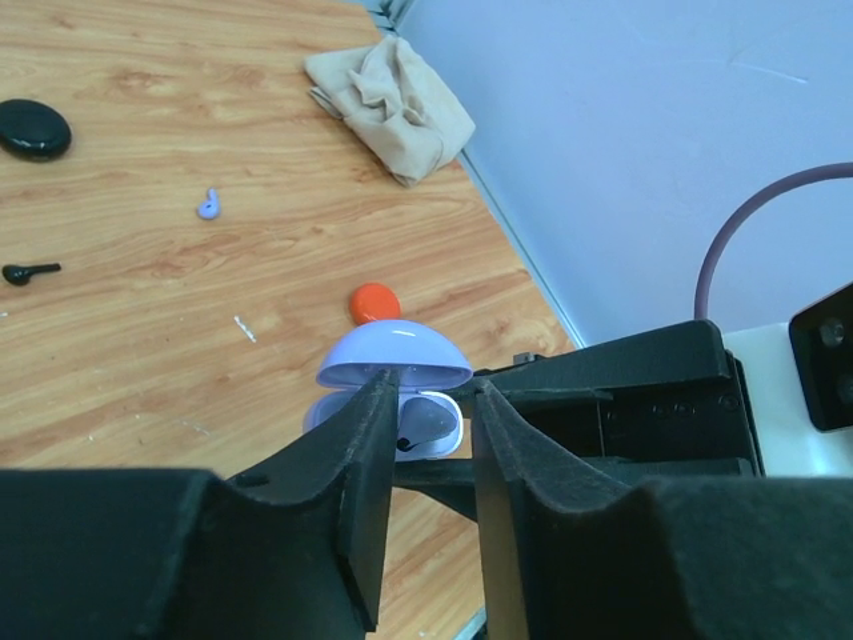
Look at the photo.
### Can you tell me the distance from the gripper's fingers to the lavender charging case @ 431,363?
0.008 meters.

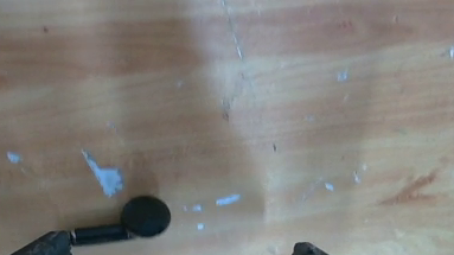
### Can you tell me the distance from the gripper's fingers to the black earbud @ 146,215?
0.014 meters.

